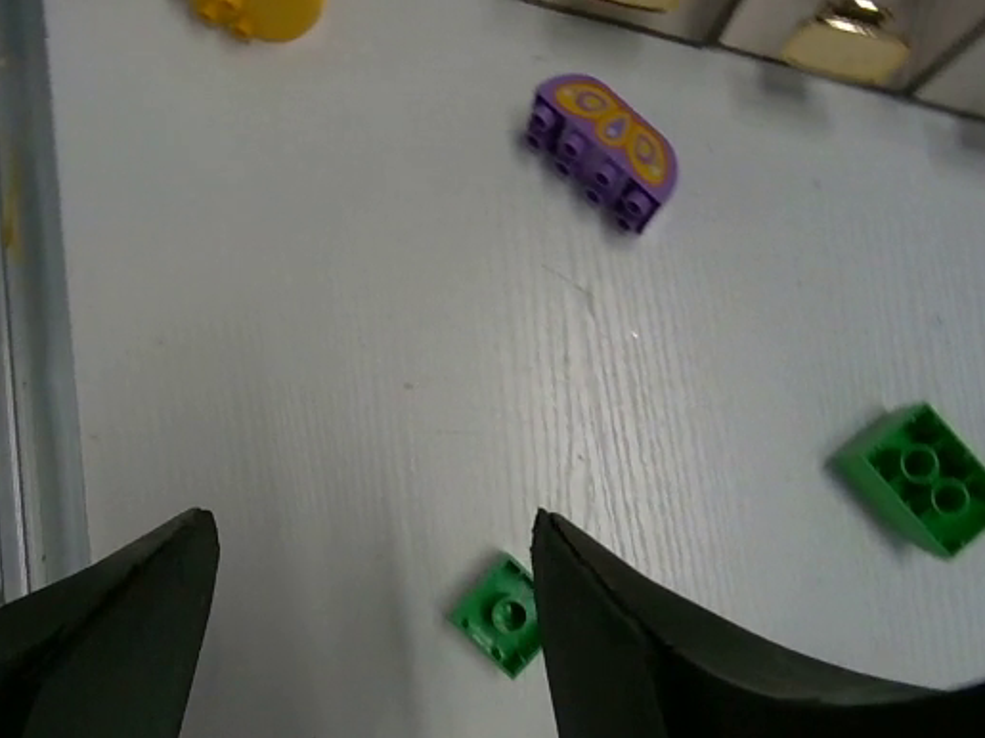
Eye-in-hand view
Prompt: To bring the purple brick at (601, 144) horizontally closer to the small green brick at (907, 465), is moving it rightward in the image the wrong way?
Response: no

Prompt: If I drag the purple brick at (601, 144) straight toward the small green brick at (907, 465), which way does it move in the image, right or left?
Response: right

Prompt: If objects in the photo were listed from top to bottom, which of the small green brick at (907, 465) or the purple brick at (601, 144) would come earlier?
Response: the purple brick

